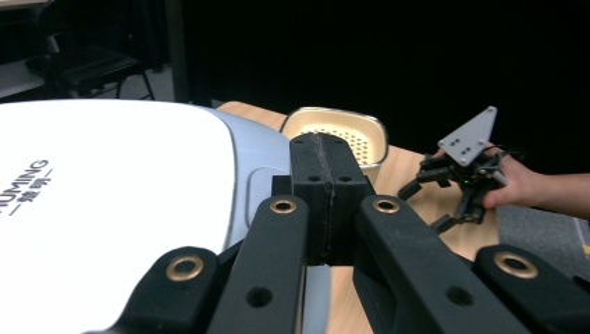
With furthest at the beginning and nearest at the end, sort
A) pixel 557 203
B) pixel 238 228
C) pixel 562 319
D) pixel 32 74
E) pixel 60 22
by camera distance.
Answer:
1. pixel 32 74
2. pixel 60 22
3. pixel 557 203
4. pixel 238 228
5. pixel 562 319

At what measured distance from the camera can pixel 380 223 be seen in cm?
7.1

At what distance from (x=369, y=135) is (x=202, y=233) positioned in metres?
0.377

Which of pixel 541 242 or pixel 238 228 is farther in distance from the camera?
pixel 541 242

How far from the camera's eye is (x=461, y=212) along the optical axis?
41.4cm

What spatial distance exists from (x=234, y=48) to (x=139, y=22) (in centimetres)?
128.6

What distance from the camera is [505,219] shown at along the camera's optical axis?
1471mm

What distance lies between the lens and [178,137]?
0.139m

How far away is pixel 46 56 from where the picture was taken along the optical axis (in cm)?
147.9

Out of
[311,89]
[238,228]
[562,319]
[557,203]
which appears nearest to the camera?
[562,319]

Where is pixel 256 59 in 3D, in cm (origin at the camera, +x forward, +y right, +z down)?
(135.1, -16.6, -48.2)

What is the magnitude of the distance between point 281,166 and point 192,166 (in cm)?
3.8

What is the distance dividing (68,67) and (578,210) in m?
1.972

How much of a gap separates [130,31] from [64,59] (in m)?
0.380

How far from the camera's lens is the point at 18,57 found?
1621 millimetres

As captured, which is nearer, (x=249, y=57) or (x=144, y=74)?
(x=249, y=57)

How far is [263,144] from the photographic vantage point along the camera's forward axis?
5.75 inches

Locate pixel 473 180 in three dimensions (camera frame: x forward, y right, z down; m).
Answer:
(0.419, 0.252, 0.019)

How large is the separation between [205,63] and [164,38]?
105.3 cm

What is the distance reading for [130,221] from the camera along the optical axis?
0.328ft

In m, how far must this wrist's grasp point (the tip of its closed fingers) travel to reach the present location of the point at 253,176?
0.031

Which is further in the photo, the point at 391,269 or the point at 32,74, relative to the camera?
the point at 32,74

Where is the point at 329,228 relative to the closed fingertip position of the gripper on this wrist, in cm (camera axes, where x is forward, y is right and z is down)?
(-2.5, 0.0, 1.2)

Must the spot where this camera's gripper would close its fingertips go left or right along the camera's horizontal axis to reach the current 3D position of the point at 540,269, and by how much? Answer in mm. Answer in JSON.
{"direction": "right", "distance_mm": 36}

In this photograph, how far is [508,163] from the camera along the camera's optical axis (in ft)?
1.366

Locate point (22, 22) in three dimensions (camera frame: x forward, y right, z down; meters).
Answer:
(1.531, -1.382, -0.733)

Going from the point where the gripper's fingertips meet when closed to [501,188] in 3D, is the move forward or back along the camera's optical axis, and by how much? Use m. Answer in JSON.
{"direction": "forward", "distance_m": 0.294}
